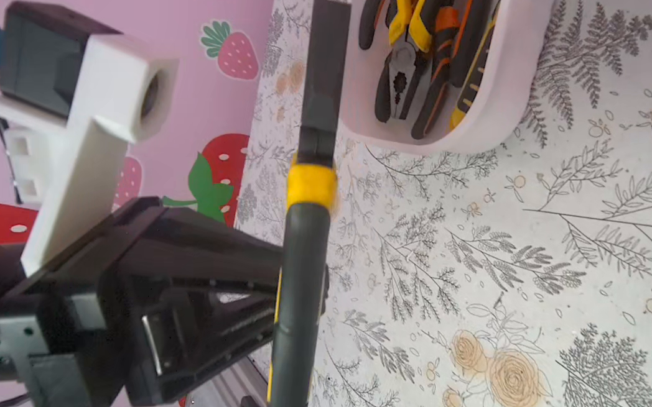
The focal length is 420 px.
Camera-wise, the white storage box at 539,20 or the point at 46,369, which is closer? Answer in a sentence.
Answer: The point at 46,369 is in front.
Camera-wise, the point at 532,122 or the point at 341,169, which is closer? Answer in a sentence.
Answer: The point at 532,122 is in front.
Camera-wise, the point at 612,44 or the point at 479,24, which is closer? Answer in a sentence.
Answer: The point at 612,44 is in front.
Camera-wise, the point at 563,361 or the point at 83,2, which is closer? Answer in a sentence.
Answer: The point at 563,361 is in front.
